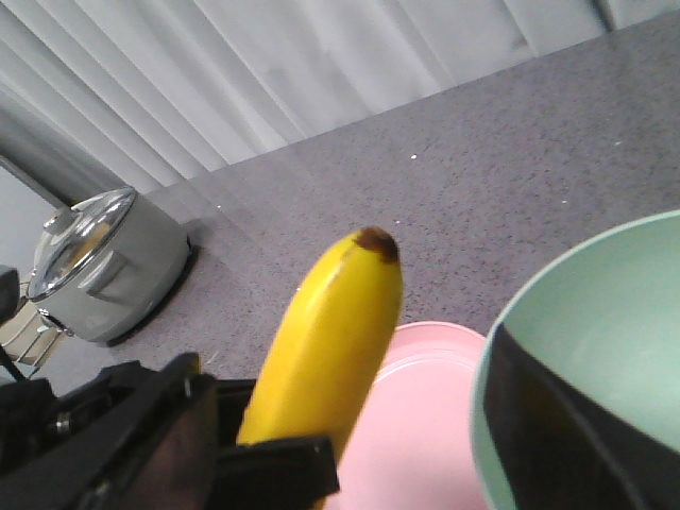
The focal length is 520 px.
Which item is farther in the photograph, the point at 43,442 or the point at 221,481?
the point at 43,442

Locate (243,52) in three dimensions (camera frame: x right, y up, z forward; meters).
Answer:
(-0.149, 0.305, 0.842)

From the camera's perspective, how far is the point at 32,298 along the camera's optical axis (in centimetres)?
81.8

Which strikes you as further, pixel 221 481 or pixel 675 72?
pixel 675 72

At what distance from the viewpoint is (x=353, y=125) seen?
0.866 m

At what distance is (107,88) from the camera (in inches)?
42.71

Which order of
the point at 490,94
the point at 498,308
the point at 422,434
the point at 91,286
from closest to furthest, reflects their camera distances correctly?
the point at 422,434
the point at 498,308
the point at 490,94
the point at 91,286

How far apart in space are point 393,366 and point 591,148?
0.272 meters

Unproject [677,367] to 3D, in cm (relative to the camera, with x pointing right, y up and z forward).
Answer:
(19.1, -7.0, 29.7)

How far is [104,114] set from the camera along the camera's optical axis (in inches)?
45.75

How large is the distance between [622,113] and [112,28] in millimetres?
836

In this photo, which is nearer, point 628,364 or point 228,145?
point 628,364

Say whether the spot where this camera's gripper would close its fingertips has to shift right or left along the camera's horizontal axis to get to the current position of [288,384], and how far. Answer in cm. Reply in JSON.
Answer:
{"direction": "left", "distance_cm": 1.8}

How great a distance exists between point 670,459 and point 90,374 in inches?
35.62

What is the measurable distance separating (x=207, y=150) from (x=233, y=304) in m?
0.517

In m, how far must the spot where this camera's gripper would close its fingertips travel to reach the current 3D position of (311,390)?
0.054

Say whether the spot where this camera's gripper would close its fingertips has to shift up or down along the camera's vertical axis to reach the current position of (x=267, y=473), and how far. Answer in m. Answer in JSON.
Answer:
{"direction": "down", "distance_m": 0.039}

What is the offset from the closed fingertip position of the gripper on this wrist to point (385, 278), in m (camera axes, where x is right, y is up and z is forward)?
(0.013, 0.020, 0.057)

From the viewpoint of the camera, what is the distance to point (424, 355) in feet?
1.399

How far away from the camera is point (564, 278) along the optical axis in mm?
298

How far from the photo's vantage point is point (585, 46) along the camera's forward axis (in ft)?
1.987

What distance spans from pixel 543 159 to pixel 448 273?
0.493 ft

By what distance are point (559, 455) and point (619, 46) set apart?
60.6 centimetres

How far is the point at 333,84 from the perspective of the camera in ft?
2.705

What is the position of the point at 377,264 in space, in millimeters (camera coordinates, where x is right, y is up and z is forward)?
(13, -7, 172)

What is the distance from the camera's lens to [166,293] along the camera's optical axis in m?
0.850

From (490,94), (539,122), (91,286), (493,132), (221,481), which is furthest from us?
(91,286)
